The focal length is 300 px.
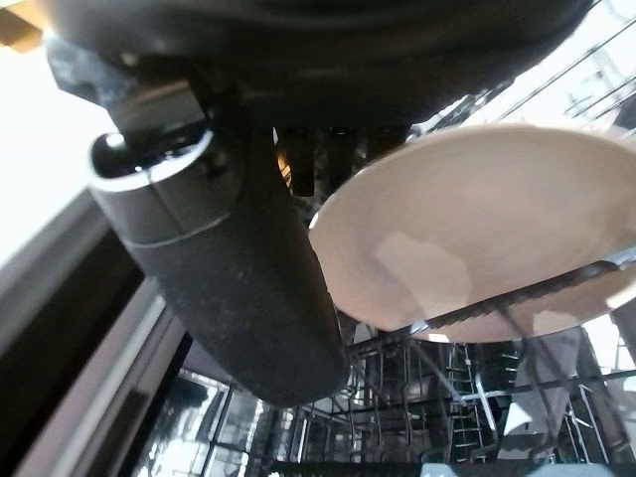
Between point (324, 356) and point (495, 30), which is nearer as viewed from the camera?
point (495, 30)

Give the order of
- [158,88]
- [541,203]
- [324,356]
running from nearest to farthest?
[158,88] → [324,356] → [541,203]

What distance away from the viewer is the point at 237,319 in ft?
0.227

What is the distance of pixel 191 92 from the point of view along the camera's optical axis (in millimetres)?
45

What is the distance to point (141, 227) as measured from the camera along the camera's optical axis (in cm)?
5.5

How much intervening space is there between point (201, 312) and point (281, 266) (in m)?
0.021

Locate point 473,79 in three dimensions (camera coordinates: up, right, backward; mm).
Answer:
(31, 28, -54)

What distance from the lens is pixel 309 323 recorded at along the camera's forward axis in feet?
0.266

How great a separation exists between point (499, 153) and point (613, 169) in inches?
2.34

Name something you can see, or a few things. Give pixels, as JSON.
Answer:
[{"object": "cream plate", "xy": [477, 229]}]

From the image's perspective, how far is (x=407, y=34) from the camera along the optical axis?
1.69 inches

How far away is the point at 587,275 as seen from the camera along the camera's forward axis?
6.37 inches

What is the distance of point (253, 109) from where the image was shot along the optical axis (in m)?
0.057

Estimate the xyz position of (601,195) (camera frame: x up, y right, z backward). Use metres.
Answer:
(0.024, 0.125, -0.133)

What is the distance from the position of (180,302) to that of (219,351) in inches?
0.72

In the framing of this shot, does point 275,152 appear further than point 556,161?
No

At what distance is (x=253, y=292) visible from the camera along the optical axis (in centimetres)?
6.6

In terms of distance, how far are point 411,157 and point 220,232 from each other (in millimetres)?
92
